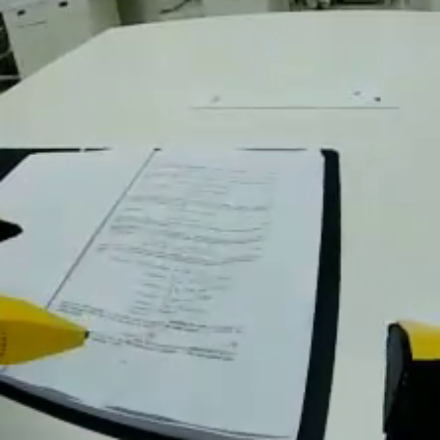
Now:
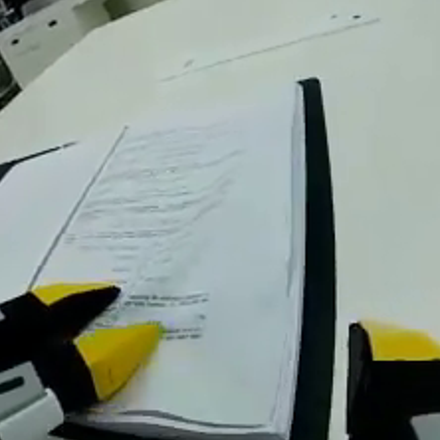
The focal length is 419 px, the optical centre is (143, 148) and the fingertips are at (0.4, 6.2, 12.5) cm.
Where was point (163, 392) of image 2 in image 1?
[191, 401]
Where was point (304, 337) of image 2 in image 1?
[310, 373]
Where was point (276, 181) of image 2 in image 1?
[297, 240]
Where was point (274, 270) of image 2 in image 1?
[295, 316]
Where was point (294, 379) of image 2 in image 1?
[301, 403]
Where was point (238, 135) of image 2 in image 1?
[265, 188]
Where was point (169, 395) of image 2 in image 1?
[196, 404]
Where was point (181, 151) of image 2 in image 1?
[210, 189]
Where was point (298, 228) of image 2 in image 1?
[313, 286]
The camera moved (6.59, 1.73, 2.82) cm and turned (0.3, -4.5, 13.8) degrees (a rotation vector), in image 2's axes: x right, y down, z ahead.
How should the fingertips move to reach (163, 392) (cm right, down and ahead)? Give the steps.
Same point in image 1: (191, 401)
Lens distortion: too large to triangulate
Depth by eye: about 16.3 cm
Right of the camera: about 0.9 cm
Down from the camera: about 10.8 cm
From the fingertips = (right, down, depth) - fingertips = (0.9, 10.8, 16.3) - (0.4, 6.2, 12.5) = (0.5, 4.6, 3.8) cm
Between the fingers? no
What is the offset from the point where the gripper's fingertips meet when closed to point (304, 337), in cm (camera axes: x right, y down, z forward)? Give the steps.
Same point in image 1: (310, 373)
Lens distortion: too large to triangulate
Depth by eye: about 16.4 cm
Right of the camera: about 7.2 cm
Down from the camera: about 8.5 cm
From the fingertips = (right, down, depth) - fingertips = (7.2, 8.5, 16.4) - (0.4, 6.2, 12.5) = (6.8, 2.3, 3.9) cm
Between the fingers? no
